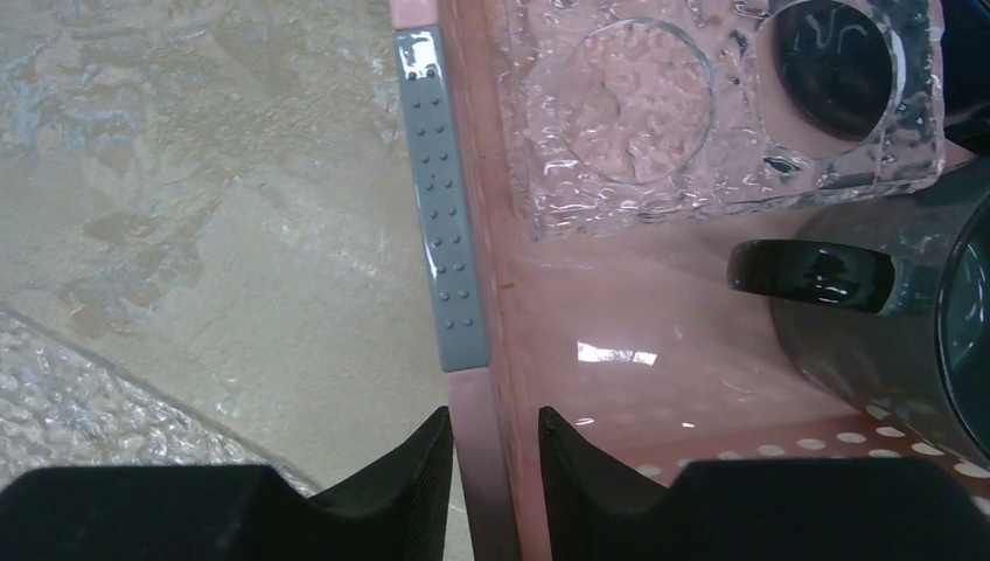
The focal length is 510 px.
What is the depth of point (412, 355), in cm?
20.1
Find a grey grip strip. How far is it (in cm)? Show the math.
Location: (444, 234)
Endpoints: (417, 202), (464, 195)
Span in pixels = sqrt((464 - 417)^2 + (202 - 195)^2) = 48 px
Real span ≈ 1.1 cm
Distance from the camera = focal length * real span / span in pixels = 510 * 1.1 / 48 = 11.7 cm
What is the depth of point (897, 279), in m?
0.124
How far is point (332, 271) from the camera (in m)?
0.200
